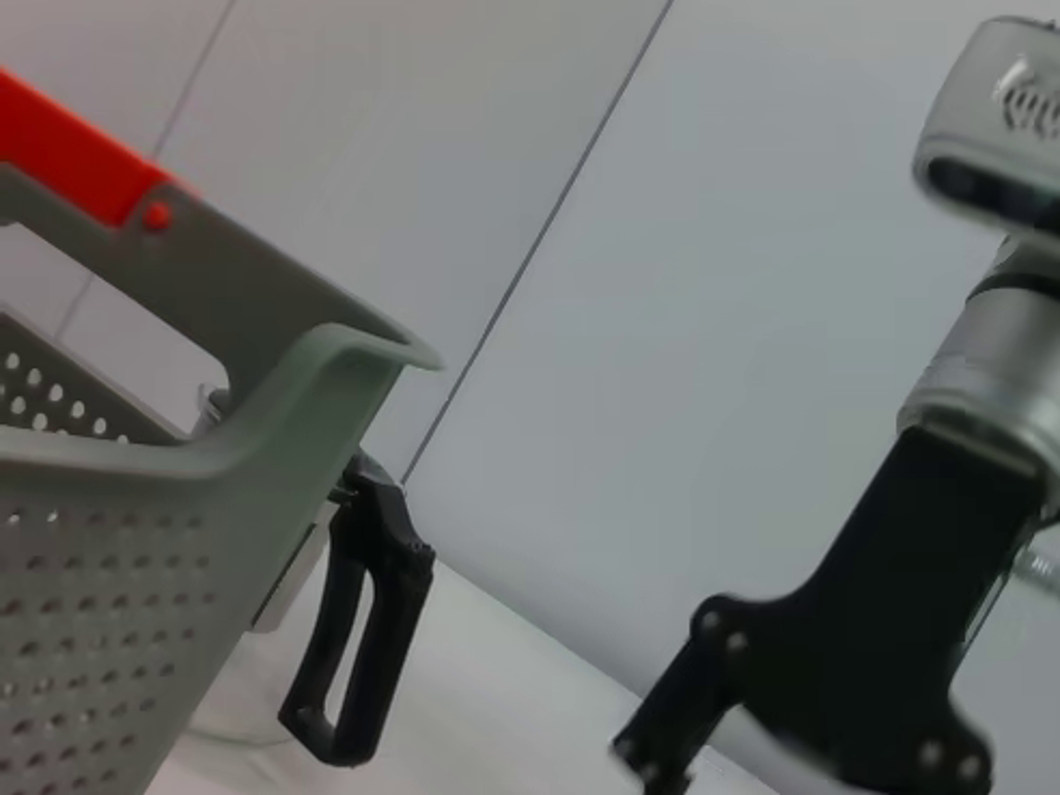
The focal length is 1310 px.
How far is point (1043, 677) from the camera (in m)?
0.85
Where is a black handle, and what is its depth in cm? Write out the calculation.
Position in the image: (375, 544)
Edge pixels: (325, 761), (398, 486)
Span in the image = √((398 - 325)² + (761 - 486)²) = 285 px
Actual span ≈ 10.9 cm
Depth = focal length × actual span / span in the image = 1310 × 10.9 / 285 = 50.1 cm
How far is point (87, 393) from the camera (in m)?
0.40
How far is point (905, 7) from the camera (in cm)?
86.0
